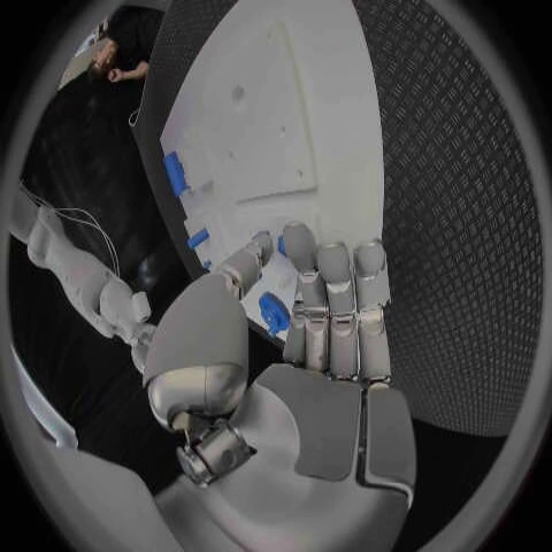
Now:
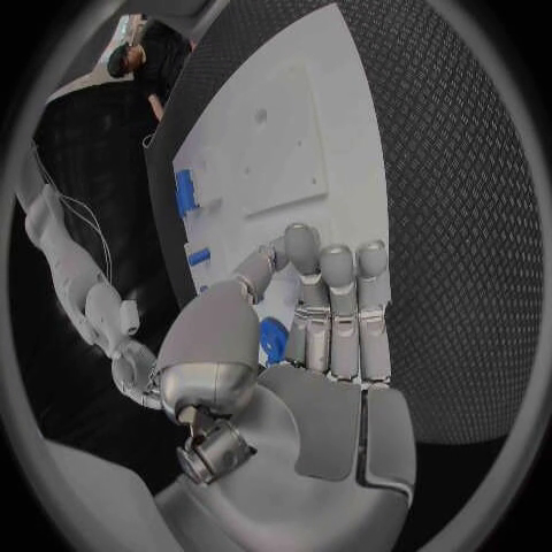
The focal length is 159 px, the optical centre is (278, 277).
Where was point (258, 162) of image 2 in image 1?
[242, 148]
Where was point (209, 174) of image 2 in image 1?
[196, 157]
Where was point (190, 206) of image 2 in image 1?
[183, 187]
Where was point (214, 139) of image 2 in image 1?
[195, 120]
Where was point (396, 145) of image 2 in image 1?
[400, 134]
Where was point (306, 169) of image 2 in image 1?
[292, 159]
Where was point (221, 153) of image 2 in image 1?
[204, 135]
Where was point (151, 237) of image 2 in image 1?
[152, 212]
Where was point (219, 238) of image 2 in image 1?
[215, 219]
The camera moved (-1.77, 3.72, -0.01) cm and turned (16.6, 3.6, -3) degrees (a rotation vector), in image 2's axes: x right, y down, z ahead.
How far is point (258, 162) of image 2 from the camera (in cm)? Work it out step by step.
In image 1: (242, 148)
Lens distortion: too large to triangulate
Estimated depth ≈ 14.9 cm
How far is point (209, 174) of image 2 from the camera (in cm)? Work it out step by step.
In image 1: (196, 157)
Lens distortion: too large to triangulate
Estimated depth ≈ 19.7 cm
